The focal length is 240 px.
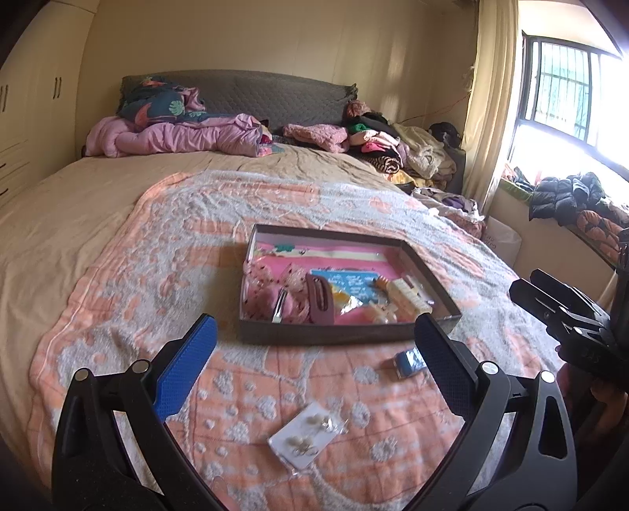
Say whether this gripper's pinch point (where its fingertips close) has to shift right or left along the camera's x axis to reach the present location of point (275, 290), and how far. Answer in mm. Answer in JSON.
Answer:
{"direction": "left", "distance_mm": 42}

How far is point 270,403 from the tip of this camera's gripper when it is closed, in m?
0.132

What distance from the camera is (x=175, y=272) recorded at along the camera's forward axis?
0.318 metres

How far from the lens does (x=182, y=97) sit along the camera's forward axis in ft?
3.590

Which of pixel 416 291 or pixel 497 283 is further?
pixel 497 283

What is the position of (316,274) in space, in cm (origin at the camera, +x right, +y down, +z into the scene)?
(0.4, 3.7, 38.0)

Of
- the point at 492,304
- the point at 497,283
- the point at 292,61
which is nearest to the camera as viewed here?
the point at 492,304

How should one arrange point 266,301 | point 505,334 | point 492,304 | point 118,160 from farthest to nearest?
point 118,160 > point 492,304 > point 505,334 > point 266,301

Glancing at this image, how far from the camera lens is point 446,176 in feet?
5.559

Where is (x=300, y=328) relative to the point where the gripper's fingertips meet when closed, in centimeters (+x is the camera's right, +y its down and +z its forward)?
(-1.4, 4.7, 11.3)

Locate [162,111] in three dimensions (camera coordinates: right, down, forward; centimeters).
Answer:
(-83.7, -76.8, 98.3)

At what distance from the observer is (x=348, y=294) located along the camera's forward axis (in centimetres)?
35.0

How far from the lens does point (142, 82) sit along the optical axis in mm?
1055

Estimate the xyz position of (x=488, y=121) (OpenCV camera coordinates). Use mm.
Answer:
(1345, -994, 1311)

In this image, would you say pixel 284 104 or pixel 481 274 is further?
pixel 284 104

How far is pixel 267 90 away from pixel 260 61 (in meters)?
0.368

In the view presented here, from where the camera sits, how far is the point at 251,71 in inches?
64.71

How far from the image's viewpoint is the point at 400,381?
9.28 inches

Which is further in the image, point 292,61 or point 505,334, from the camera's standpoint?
point 292,61

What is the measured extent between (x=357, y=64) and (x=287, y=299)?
248.2 cm

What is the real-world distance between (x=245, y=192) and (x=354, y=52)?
2168mm

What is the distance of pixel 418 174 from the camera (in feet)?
5.570

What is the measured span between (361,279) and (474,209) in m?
1.445

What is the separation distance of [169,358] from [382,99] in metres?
2.675

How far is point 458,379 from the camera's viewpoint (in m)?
0.063

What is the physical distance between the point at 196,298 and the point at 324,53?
2406 millimetres

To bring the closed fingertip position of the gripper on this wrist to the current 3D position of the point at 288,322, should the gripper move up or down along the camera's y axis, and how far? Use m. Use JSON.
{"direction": "down", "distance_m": 0.045}
